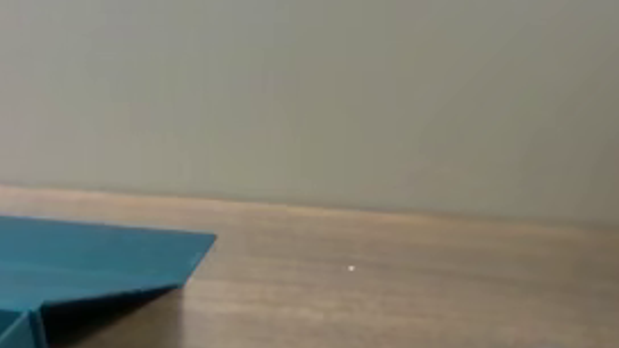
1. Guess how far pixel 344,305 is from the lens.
Approx. 19.3 inches
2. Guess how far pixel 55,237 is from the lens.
Approx. 23.1 inches
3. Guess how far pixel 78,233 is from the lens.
Approx. 23.3 inches
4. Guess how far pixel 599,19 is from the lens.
Approx. 21.7 inches
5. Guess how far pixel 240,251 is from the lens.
Approx. 22.3 inches
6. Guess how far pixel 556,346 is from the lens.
Approx. 17.3 inches
